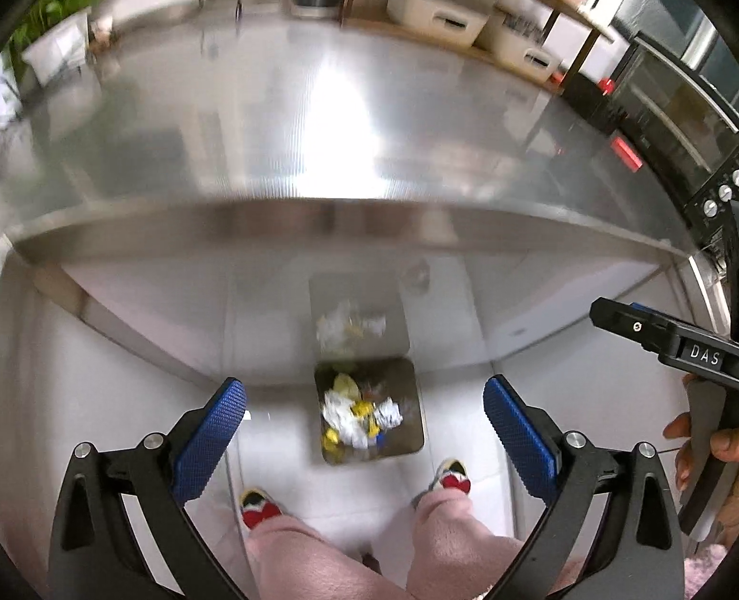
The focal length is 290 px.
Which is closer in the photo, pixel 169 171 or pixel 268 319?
pixel 169 171

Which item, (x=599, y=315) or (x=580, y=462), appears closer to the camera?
(x=580, y=462)

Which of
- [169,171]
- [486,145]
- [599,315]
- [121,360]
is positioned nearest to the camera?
[169,171]

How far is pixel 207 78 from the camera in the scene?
0.159 m

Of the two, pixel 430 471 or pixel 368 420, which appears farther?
pixel 430 471

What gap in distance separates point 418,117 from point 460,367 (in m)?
0.913

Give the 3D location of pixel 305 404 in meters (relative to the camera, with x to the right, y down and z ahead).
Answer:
(-0.188, 0.308, 0.816)

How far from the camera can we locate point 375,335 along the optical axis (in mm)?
412

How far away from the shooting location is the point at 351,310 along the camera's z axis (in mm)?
302

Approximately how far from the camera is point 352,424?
589 millimetres

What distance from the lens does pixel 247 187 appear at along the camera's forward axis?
4.65 inches

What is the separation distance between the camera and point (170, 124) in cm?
12.9

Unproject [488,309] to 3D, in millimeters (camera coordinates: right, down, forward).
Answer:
(160, 13, 372)

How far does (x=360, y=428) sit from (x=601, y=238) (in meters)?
0.559

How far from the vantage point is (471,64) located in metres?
0.286

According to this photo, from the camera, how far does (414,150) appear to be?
0.153 meters

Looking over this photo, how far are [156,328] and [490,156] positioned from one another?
37.7 centimetres

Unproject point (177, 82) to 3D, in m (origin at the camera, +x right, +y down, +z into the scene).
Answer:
(-0.161, -0.183, 0.153)

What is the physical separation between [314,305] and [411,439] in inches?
14.71

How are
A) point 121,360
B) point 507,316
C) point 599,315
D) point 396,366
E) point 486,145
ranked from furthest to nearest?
point 396,366 > point 507,316 > point 121,360 > point 486,145 > point 599,315

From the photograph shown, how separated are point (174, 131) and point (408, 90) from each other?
0.177 m

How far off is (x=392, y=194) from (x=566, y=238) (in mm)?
150

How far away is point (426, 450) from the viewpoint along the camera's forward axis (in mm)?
827
